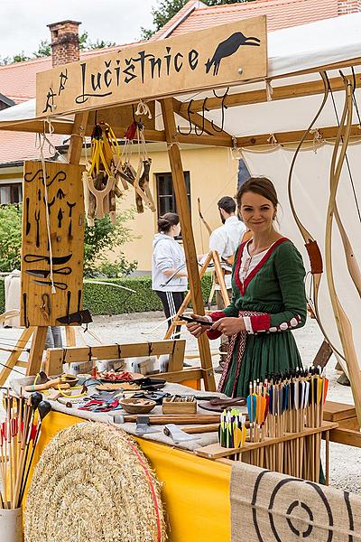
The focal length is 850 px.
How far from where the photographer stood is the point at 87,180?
390cm

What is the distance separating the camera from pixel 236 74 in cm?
256

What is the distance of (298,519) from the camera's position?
7.16ft

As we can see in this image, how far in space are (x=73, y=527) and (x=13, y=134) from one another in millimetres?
19783

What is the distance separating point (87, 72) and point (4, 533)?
182 cm

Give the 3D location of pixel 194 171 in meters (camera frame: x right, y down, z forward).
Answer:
(0.28, -1.99, 16.89)

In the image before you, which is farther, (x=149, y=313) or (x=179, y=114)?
(x=149, y=313)

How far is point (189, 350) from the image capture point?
9734 millimetres

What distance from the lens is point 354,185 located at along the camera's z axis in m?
5.10

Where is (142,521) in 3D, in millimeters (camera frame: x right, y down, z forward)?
(-117, 763, 2580)

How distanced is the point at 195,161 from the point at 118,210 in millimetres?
1909

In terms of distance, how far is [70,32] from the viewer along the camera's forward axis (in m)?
21.7

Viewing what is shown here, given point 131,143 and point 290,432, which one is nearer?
point 290,432

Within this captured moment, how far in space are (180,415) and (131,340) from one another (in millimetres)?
8029

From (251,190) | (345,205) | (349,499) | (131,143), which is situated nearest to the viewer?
(349,499)

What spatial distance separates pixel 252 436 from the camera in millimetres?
2615

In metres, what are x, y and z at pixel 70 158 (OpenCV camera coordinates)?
(-0.51, -0.53, 3.97)

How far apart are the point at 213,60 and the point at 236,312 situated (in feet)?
4.02

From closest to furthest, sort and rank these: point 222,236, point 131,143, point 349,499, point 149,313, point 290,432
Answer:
1. point 349,499
2. point 290,432
3. point 131,143
4. point 222,236
5. point 149,313

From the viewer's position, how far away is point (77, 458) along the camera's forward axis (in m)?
2.89

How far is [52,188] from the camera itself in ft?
12.8

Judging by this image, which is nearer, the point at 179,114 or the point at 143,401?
the point at 143,401

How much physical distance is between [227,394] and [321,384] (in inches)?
31.9
